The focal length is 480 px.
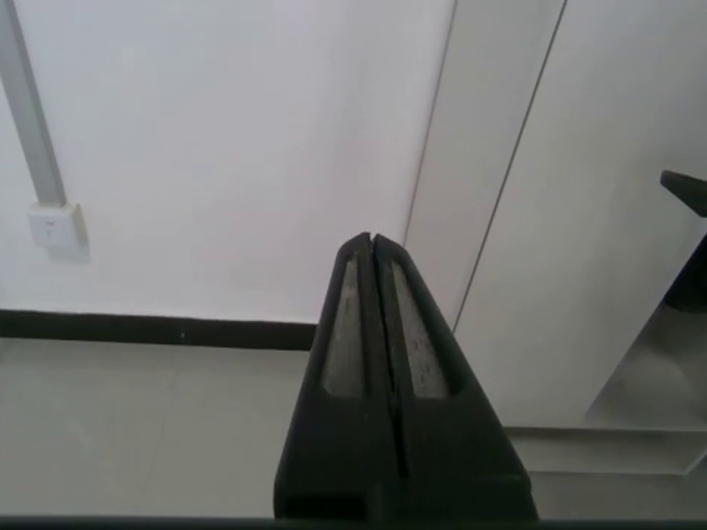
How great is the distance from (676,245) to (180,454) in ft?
2.050

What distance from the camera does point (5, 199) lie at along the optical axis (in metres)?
0.590

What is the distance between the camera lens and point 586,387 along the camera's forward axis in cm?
58.5

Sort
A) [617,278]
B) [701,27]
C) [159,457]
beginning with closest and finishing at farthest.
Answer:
[701,27]
[617,278]
[159,457]

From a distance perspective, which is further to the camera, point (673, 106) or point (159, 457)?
point (159, 457)

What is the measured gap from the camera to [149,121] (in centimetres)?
56.0

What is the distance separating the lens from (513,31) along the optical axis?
0.369m

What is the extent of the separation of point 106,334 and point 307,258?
1.092ft

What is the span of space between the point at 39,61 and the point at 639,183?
62.5cm

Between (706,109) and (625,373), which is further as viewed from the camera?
(625,373)

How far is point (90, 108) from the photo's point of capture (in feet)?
1.785

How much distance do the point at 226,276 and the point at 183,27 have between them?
0.327 metres

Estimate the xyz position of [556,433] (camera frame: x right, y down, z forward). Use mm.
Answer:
(307, 257, 733)

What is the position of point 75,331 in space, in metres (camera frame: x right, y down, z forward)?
(-0.424, 0.102, 0.700)

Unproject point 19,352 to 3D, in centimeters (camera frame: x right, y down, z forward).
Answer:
(-50.8, 13.3, 69.2)

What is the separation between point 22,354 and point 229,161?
17.58 inches

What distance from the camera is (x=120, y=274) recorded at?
668mm

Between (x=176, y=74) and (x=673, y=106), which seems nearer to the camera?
(x=673, y=106)

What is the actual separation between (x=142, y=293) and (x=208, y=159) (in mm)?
238

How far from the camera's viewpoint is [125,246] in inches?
25.37

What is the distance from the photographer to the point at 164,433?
64.1cm

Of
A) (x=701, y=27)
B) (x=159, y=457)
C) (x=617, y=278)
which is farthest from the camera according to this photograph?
(x=159, y=457)

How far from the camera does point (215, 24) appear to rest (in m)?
0.515
